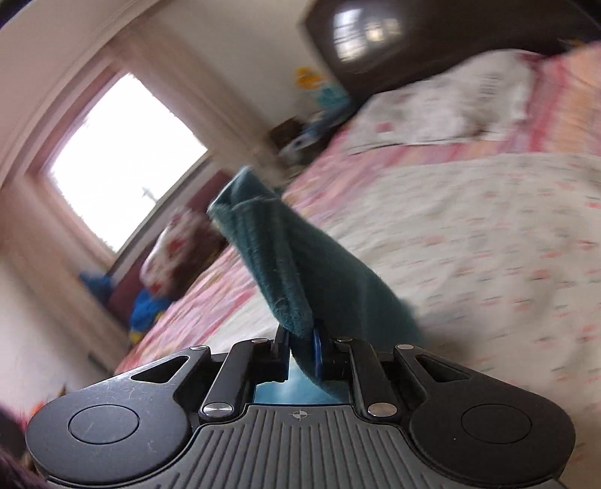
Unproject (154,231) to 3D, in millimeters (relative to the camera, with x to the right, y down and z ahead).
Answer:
(-1253, -237, 2149)

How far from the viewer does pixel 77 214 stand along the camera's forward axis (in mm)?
2016

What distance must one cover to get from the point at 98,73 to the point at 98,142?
2.209 ft

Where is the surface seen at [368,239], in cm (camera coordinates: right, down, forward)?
(10.8, -3.3, 44.0)

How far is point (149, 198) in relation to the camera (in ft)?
7.253

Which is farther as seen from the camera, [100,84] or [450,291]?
[100,84]

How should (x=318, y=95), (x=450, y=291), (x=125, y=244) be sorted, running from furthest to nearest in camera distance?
(x=125, y=244), (x=318, y=95), (x=450, y=291)

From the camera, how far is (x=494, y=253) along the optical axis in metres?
0.237

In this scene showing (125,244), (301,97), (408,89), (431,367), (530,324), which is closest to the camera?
(431,367)

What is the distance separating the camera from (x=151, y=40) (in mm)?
1563

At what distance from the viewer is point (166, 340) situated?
0.833m

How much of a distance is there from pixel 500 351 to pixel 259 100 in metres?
2.377

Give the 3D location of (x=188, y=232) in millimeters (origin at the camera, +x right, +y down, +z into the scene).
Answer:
(-699, -167, 1627)

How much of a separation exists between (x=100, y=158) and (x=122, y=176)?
1.020 ft

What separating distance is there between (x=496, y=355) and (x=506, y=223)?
0.516 feet

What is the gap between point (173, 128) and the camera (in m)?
2.095

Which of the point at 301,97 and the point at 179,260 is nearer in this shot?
the point at 179,260

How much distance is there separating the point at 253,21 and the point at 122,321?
2569 millimetres

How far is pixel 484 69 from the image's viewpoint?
41.0 cm

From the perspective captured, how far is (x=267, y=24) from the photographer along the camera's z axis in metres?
1.298

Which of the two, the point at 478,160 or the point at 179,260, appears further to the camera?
the point at 179,260

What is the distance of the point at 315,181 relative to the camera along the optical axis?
0.935 metres

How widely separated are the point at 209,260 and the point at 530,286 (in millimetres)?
1721
